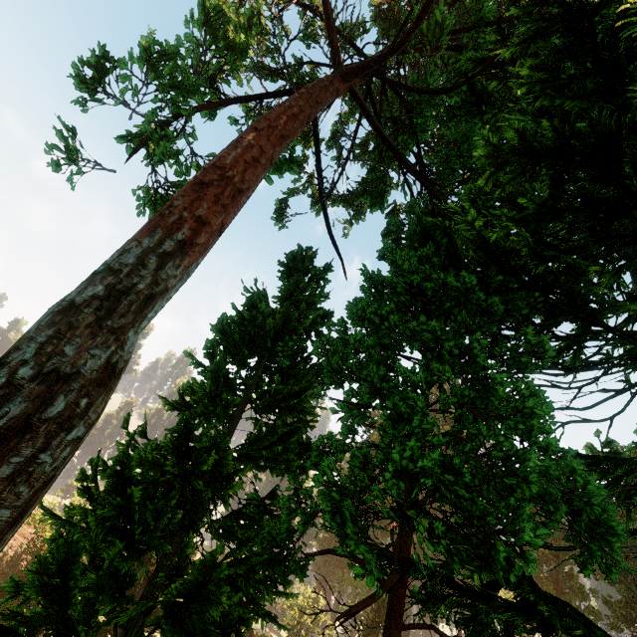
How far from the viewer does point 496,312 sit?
1121 cm

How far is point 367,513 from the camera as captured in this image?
8.41 meters

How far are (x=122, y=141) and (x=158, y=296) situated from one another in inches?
556

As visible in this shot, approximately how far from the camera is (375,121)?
15664 mm

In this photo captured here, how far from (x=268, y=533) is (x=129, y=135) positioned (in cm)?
1708

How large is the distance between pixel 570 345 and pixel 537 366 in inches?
153

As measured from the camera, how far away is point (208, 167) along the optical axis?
22.6ft

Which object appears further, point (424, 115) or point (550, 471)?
point (424, 115)

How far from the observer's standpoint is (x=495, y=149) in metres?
8.94

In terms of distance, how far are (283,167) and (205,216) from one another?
11.7m

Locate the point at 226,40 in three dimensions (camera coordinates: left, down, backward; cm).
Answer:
(327, -987, -1130)

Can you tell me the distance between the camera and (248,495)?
10.0 meters

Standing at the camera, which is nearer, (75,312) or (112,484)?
(75,312)

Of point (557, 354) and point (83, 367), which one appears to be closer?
point (83, 367)

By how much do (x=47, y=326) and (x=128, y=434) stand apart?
772 cm

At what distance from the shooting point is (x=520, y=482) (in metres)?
6.41

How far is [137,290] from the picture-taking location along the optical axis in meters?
4.78

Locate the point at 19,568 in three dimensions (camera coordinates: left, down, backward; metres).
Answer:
(32.81, 27.46, -34.94)

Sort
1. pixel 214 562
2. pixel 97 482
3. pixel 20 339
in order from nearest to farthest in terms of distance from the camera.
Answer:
pixel 20 339 < pixel 214 562 < pixel 97 482

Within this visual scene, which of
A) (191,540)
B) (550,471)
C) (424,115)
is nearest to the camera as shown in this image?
(191,540)

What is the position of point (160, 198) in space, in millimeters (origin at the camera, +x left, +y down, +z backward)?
(6842, -5201, -13812)

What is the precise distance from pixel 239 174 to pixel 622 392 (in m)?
14.8

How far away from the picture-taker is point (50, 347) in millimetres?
3748
